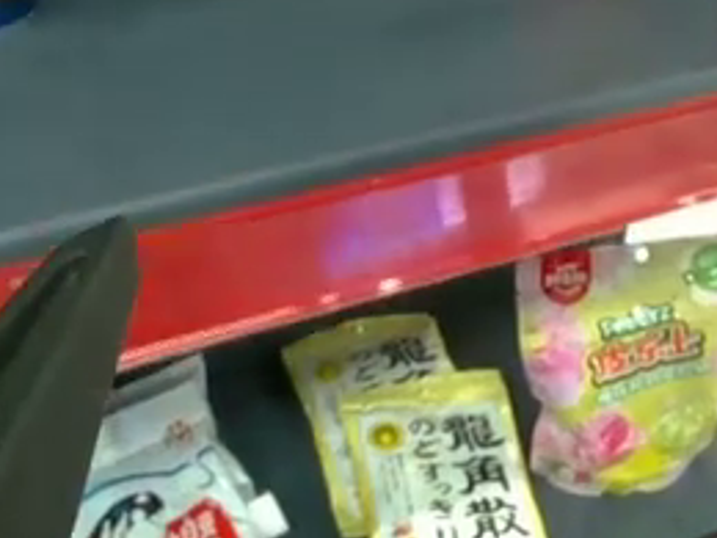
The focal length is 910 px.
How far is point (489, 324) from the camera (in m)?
0.801
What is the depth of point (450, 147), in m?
0.307
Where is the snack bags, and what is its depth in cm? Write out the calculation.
Location: (439, 459)
Endpoints: (370, 509), (525, 480)
Apparent span = √((525 − 370)² + (509 − 480)²) = 158 px
Real span ≈ 11.6 cm
Distance = focal length × real span ÷ apparent span = 910 × 11.6 ÷ 158 = 66.8 cm
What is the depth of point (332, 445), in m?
0.698
